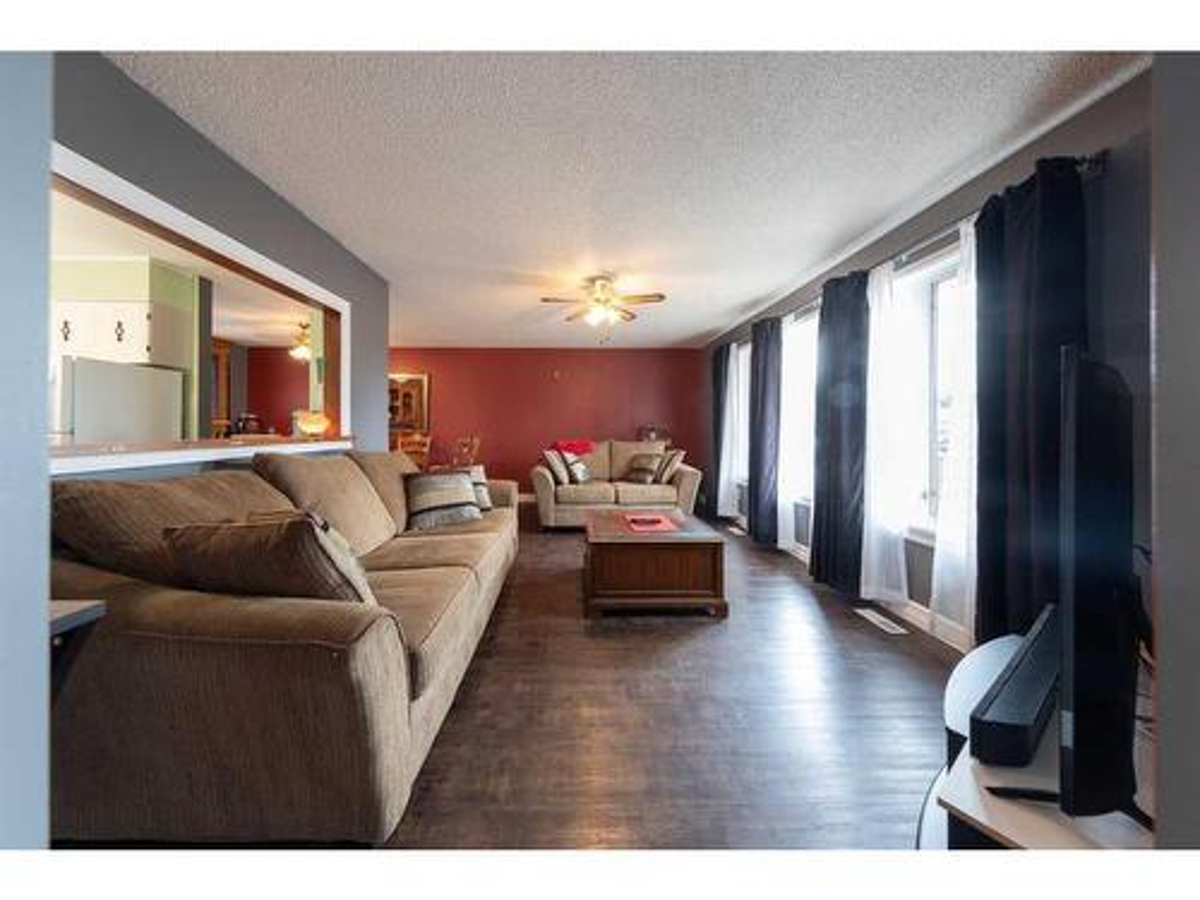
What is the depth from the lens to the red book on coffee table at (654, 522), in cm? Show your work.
Opposite edges: (625, 522), (674, 522)
True size across the view ~ 32.4 cm
Size in the image = 674 - 625 = 49 px
Focal length ~ 570 px
Distance = focal length * true size / size in the image = 570 * 32.4 / 49 = 376.9 cm
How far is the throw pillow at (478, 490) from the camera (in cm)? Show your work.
Opposite edges: (472, 464), (490, 510)
True size across the view ~ 38.0 cm
Size in the image = sqrt((490 - 472)**2 + (510 - 464)**2) = 49 px
Distance = focal length * true size / size in the image = 570 * 38.0 / 49 = 442.0 cm
